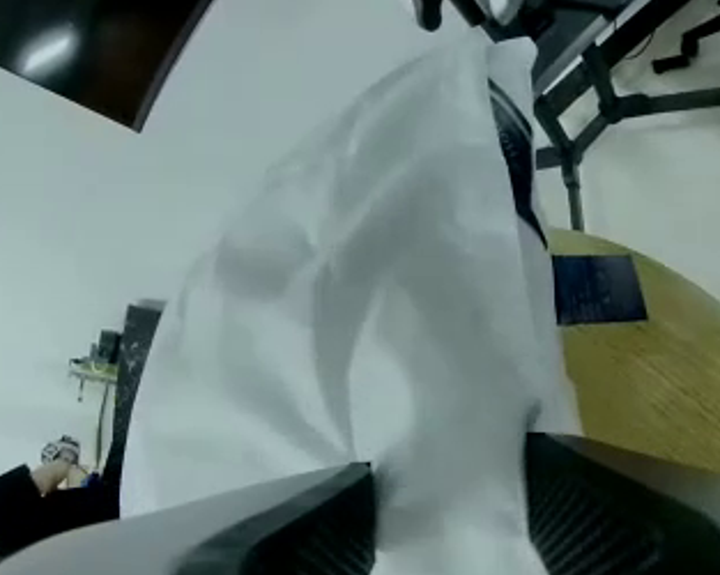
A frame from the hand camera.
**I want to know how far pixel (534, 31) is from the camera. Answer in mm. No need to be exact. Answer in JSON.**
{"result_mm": 420}

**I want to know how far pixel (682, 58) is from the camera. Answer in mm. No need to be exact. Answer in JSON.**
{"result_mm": 670}

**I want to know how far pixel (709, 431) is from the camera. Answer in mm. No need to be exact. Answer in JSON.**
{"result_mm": 123}

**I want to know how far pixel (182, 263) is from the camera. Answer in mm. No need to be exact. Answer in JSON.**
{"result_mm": 1173}

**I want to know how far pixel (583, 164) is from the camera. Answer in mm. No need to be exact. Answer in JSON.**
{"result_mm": 870}

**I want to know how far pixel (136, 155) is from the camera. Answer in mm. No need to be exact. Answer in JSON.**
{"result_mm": 867}

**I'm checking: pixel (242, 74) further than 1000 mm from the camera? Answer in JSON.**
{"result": false}

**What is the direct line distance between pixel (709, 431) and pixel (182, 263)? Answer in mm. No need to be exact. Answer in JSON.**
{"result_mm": 1323}

